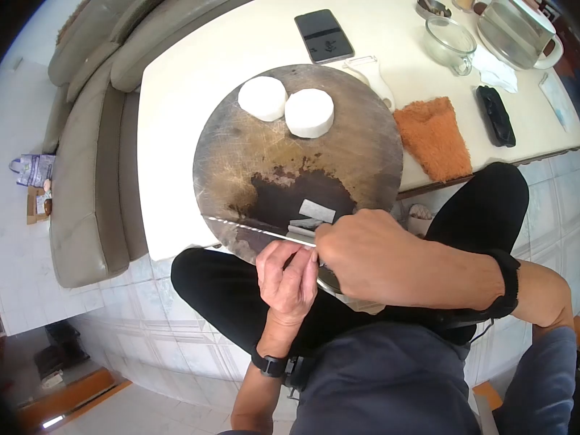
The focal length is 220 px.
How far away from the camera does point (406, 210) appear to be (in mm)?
709

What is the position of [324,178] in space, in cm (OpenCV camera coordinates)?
(4.4, -5.0, 28.1)

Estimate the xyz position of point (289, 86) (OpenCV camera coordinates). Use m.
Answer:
(-0.002, -0.197, 0.295)

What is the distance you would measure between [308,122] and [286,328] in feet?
0.91

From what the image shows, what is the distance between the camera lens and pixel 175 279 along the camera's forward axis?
34.3 centimetres

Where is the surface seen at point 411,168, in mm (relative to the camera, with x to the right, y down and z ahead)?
(175, -74, 284)

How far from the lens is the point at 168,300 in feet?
3.30

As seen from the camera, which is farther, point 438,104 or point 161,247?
point 161,247

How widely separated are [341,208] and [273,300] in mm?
140

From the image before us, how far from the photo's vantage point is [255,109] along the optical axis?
0.28m

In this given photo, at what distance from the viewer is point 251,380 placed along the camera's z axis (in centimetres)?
27.5

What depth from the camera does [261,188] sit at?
30.3cm

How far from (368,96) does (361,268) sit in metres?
0.24

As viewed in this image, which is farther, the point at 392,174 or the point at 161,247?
the point at 161,247

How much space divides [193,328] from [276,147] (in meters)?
1.06

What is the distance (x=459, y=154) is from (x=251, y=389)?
475 mm

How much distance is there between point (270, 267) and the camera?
0.801 ft

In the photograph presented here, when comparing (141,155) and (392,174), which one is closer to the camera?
(392,174)

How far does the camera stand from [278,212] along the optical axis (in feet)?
0.97

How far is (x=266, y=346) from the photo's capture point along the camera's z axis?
292mm

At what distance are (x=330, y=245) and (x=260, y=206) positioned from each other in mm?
155
